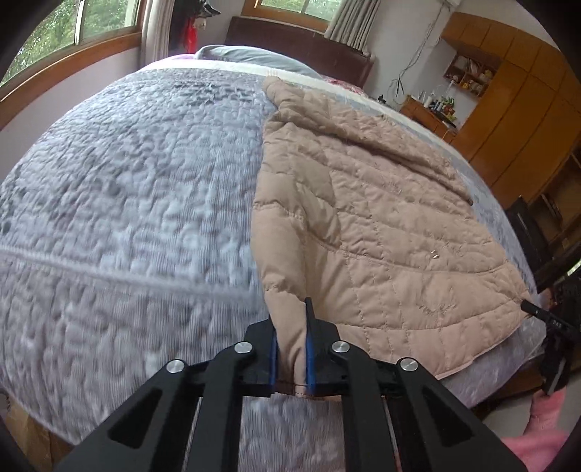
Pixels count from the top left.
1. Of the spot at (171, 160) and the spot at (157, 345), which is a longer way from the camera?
the spot at (171, 160)
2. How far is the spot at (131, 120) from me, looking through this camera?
approx. 24.2 cm
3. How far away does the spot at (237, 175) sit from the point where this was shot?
approx. 23.0 cm
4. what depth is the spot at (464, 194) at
approx. 36.7 cm
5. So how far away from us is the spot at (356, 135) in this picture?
approx. 30.0 cm
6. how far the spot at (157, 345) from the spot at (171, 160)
approx. 19.4 cm
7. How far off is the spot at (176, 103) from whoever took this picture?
approx. 29.5 cm
